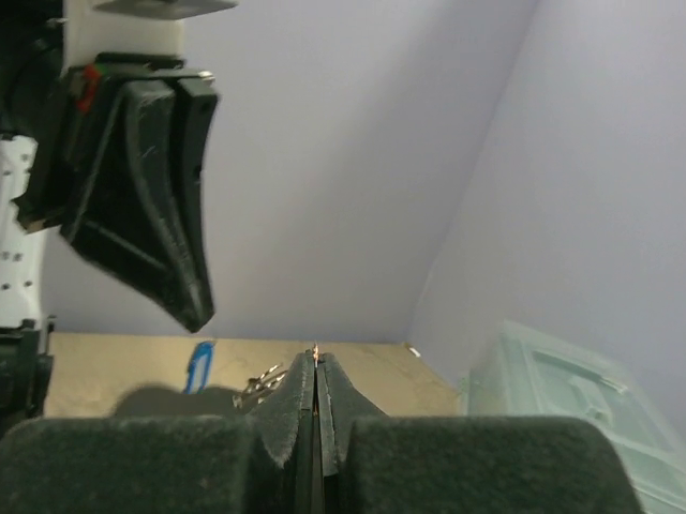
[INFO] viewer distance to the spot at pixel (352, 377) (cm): 86.2
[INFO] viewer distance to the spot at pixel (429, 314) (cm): 106.9
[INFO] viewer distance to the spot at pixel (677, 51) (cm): 71.3
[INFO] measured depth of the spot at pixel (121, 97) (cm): 18.3
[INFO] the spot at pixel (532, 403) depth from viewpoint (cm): 47.6
